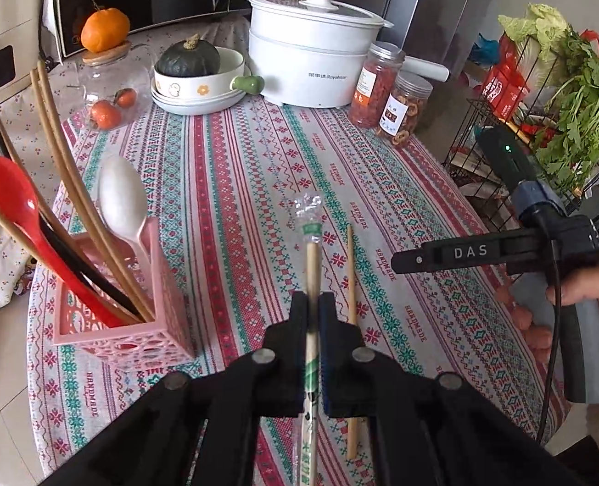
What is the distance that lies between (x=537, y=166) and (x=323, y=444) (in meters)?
0.420

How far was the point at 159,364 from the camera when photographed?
191mm

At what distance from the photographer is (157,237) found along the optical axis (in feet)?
0.515

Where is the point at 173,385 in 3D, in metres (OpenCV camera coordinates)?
(-0.036, 0.041, 0.068)

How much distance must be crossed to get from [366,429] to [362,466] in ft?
0.111

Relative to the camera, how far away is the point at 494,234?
14.0cm

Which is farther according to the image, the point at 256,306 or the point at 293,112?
the point at 293,112

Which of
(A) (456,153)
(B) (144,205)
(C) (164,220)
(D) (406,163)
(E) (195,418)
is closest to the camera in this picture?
(E) (195,418)

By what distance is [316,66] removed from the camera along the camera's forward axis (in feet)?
1.192

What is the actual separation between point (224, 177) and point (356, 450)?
31.8 centimetres

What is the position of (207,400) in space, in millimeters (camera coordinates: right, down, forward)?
(-27, 46, 70)

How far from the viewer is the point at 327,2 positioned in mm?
336

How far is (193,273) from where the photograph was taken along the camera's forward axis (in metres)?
0.253

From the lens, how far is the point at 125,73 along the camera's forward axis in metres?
0.320

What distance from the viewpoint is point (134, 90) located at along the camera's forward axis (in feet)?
1.241

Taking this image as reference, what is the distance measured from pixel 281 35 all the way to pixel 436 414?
1.463 ft

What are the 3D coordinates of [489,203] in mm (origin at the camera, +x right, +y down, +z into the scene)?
(392, -77, 484)

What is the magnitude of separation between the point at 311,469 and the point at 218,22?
2.515ft

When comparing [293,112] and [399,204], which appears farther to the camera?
[293,112]

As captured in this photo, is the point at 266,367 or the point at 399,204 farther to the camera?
the point at 399,204

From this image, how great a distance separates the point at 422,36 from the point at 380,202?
54.8cm

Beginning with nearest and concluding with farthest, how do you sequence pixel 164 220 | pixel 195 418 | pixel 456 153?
pixel 195 418, pixel 164 220, pixel 456 153

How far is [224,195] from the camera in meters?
0.312
